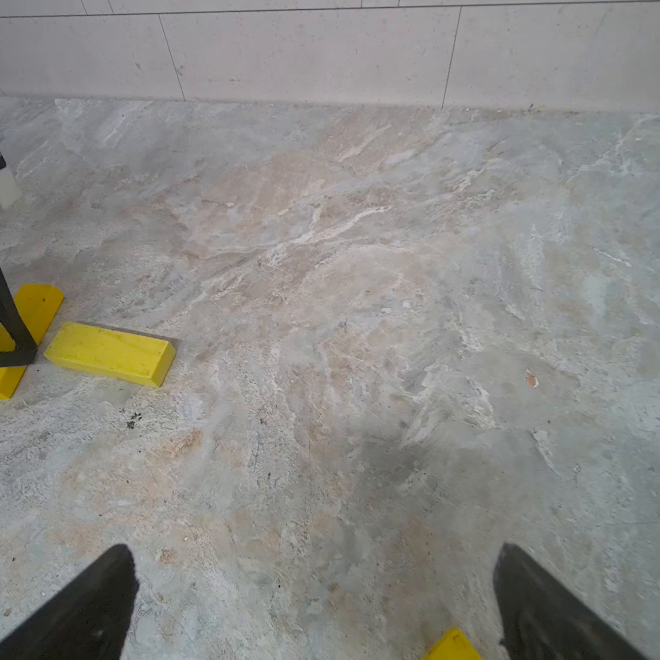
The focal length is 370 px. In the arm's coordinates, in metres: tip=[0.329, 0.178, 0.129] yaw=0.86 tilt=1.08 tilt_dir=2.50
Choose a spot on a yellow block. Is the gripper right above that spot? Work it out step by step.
Yellow block: at (94, 350)
Where the gripper would land: (335, 594)
Error right in the picture ≈ -0.168 m
Error up in the picture ≈ 0.137 m
Picture right, in the arm's axes = (cos(yaw), sin(yaw)) = (cos(0.86), sin(0.86)) = (0.652, 0.758)
Picture up, in the arm's axes = (-sin(yaw), cos(yaw)) = (-0.758, 0.652)
Move = error right * picture right + error up * picture up = -0.168 * (0.652, 0.758) + 0.137 * (-0.758, 0.652) = (-0.213, -0.038) m
New position = tip + move = (0.329, 0.178) + (-0.213, -0.038) = (0.116, 0.140) m
Length of the move = sqrt((-0.213)^2 + (-0.038)^2) = 0.216 m
Lined up (within 0.02 m)? 0.216 >= 0.02, so no
